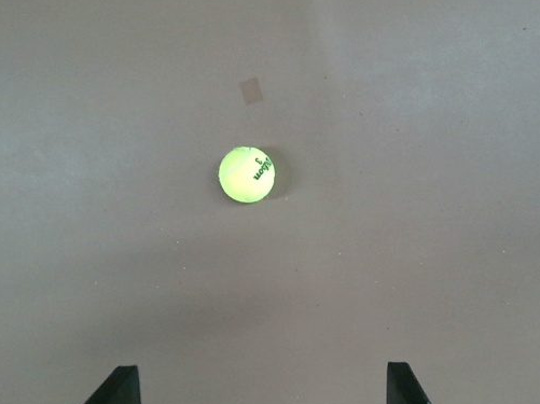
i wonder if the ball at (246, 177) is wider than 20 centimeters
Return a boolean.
false
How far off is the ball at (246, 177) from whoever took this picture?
0.489 meters
